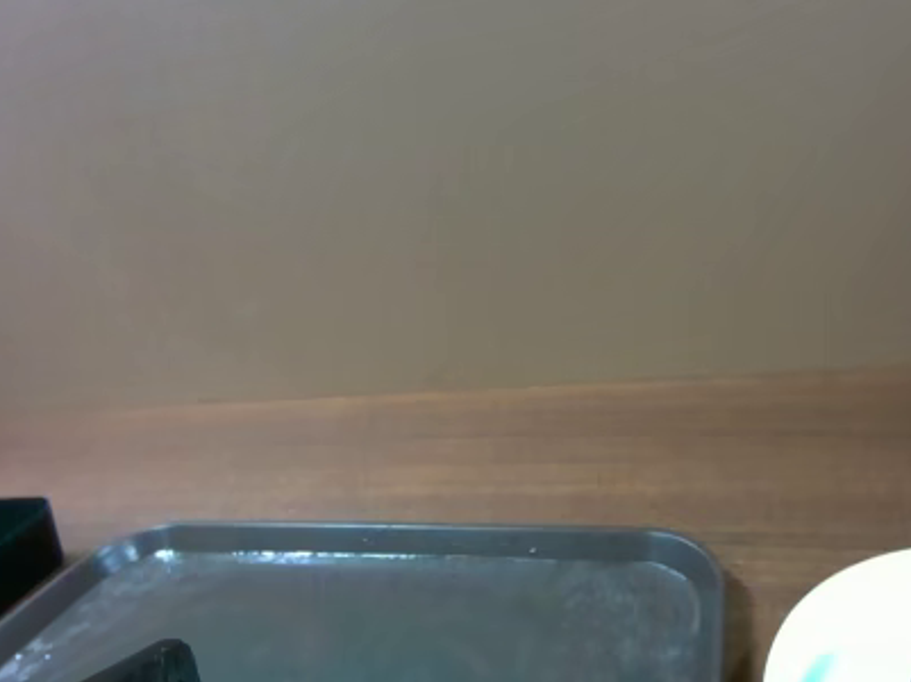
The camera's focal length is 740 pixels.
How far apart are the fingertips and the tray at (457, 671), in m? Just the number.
0.274

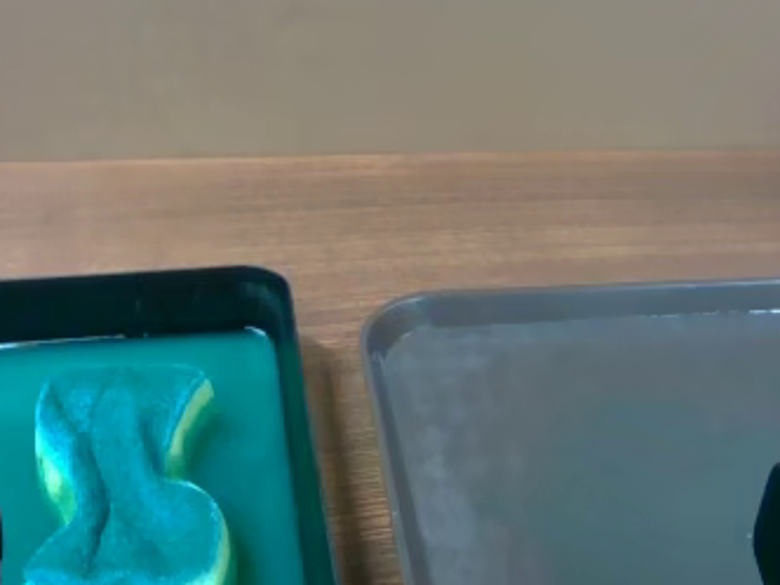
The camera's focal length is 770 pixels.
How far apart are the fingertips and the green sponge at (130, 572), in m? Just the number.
0.181

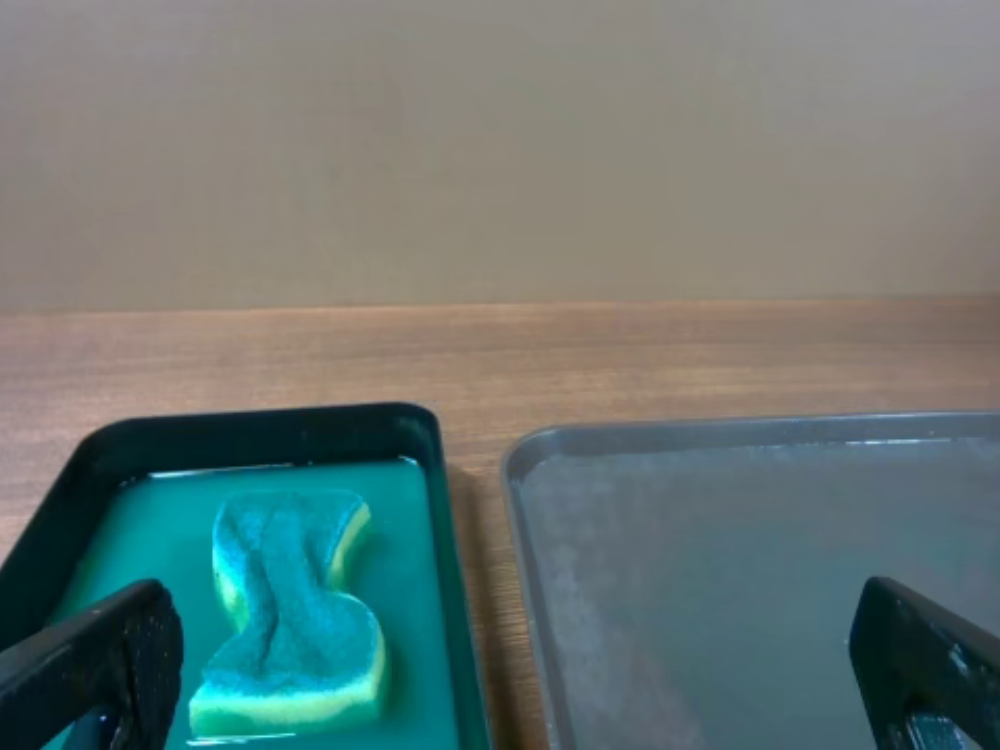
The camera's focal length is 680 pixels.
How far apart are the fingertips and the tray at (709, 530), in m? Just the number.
0.291

